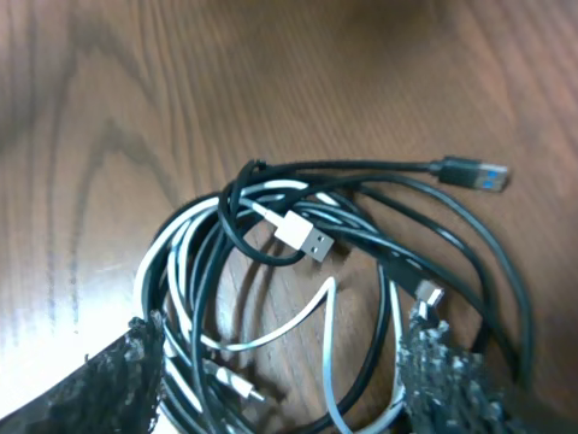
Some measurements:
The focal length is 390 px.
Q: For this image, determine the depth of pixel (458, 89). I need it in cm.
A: 22.6cm.
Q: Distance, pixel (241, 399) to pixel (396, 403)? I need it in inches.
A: 2.8in.
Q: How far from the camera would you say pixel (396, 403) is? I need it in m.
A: 0.175m.
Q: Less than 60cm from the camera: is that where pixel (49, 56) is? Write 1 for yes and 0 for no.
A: 1
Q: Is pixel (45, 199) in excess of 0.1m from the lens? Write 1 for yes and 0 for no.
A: 1
